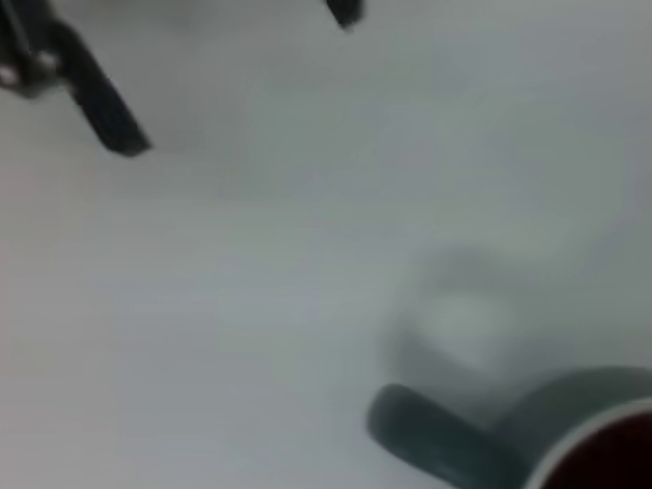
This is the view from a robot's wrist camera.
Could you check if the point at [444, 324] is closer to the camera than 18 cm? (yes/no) No
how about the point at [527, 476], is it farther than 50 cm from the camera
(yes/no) No
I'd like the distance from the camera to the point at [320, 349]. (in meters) Roughly 0.318 m.
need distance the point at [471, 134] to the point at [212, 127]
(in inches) approx 3.2 in
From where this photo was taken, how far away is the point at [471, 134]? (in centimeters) Roughly 32.4 cm.
